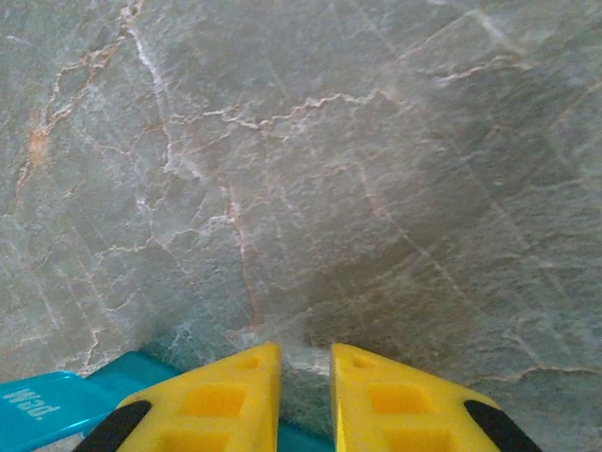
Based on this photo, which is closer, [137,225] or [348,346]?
[348,346]

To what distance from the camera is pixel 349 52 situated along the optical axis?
0.254 ft

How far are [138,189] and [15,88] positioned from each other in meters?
0.063

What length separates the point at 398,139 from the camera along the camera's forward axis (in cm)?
7.7

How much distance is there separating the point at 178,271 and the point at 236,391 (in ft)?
0.179

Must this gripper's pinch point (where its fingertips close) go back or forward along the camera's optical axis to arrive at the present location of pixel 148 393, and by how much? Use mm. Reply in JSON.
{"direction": "back", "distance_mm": 27}

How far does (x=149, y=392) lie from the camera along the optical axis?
0.066m

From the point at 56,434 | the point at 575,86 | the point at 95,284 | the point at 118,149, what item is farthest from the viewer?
the point at 95,284

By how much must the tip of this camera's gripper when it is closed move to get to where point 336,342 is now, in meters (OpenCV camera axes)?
(0.008, -0.004, 0.002)

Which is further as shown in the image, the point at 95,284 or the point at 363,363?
the point at 95,284

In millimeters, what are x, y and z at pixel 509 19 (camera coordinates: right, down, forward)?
(36, -36, 65)

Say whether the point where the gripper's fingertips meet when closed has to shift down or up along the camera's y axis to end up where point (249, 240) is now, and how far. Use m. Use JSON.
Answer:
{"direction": "up", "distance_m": 0.030}

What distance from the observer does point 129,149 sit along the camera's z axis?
111 millimetres

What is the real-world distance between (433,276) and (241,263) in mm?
51

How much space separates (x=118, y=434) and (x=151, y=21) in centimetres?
9.6

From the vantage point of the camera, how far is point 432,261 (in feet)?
0.264

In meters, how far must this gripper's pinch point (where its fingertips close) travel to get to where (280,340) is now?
0.013

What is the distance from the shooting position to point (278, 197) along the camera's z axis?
9.3cm

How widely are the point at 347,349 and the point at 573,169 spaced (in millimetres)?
58

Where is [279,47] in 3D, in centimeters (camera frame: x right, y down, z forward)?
(-0.6, -4.0, 8.4)

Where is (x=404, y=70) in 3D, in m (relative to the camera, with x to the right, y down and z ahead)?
(0.020, -0.031, 0.074)

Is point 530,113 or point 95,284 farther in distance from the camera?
point 95,284

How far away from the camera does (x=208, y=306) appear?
112 mm

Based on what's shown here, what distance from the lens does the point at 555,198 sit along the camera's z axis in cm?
6.8

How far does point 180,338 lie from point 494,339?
0.094 m

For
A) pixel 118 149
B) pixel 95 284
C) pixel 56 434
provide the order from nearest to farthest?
pixel 56 434 → pixel 118 149 → pixel 95 284

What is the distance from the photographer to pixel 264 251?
99 mm
